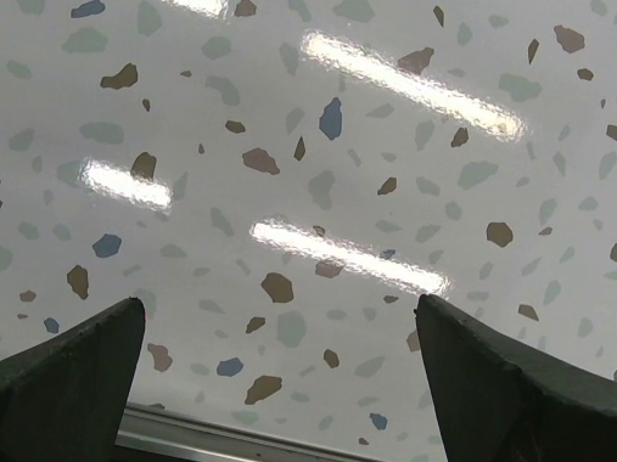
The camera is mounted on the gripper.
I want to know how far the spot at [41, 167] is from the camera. Approx. 9.4 in
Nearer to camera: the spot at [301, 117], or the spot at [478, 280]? The spot at [301, 117]
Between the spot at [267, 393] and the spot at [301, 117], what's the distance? Approx. 6.5 in
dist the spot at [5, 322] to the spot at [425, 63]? Approx. 10.5 in
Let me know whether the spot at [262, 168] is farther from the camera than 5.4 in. Yes
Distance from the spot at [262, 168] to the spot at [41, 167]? Approx. 4.4 in
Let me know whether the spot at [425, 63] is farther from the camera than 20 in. No
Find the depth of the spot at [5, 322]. Approx. 10.1 in
